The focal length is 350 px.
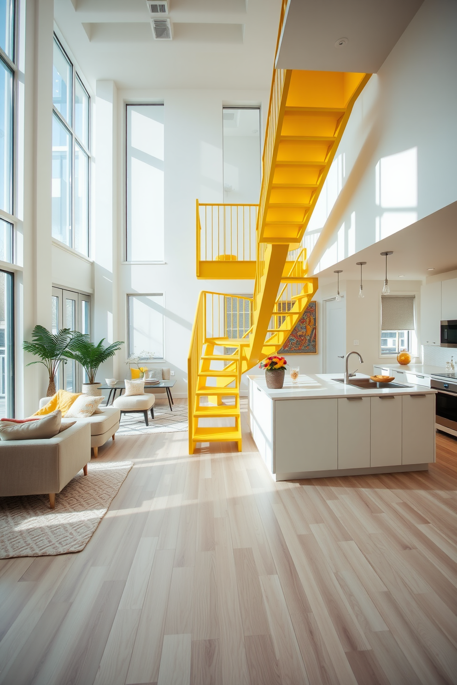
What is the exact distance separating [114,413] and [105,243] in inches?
165

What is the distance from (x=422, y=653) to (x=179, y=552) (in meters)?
1.33

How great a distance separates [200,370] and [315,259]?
7.30 feet

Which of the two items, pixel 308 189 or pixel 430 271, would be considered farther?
pixel 430 271

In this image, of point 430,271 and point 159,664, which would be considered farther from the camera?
point 430,271

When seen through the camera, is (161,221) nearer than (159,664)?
No

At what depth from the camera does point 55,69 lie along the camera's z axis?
5.94 metres

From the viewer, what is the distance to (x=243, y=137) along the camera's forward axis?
7859mm

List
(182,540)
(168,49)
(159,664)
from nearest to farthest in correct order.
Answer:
(159,664) → (182,540) → (168,49)

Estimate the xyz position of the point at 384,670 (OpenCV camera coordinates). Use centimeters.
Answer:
(62, 131, 142)

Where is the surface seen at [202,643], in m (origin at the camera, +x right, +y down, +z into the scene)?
(-0.11, 1.32, 1.55)

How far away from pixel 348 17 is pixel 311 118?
0.72 meters

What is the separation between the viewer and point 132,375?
22.4ft

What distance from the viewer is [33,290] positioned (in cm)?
484

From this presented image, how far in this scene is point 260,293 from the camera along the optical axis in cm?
425

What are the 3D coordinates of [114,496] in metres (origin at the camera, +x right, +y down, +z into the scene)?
(-0.97, 1.31, 3.01)

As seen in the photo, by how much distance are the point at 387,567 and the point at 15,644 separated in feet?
6.25

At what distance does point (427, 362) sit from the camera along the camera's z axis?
5.97m

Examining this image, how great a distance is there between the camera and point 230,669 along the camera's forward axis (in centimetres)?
143

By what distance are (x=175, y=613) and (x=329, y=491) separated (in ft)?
5.62

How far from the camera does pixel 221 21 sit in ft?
19.0

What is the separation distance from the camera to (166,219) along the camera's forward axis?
7500mm

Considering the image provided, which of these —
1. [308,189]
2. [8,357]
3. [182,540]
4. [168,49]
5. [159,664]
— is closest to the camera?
[159,664]
